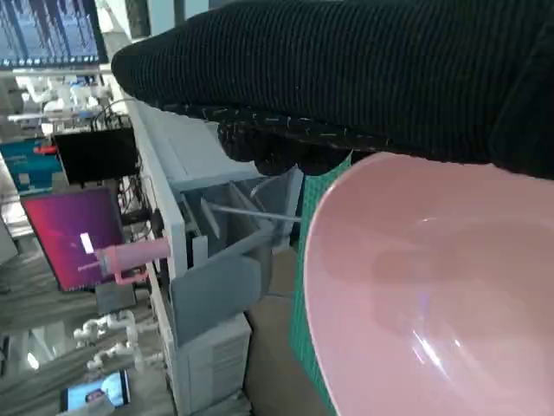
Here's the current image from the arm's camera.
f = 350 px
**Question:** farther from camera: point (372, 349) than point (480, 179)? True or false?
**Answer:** True

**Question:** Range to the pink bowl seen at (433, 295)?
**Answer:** The depth is 6.9 inches.

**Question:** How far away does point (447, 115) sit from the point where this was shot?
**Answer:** The camera is 2.0 inches from point (447, 115).

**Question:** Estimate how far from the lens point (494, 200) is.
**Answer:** Close to 5.2 inches.

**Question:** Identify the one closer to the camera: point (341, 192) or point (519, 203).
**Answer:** It looks like point (519, 203) is nearer.

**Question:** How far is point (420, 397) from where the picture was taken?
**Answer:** I'd say 6.7 inches.

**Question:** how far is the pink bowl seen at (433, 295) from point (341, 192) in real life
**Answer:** Roughly 3.0 inches.

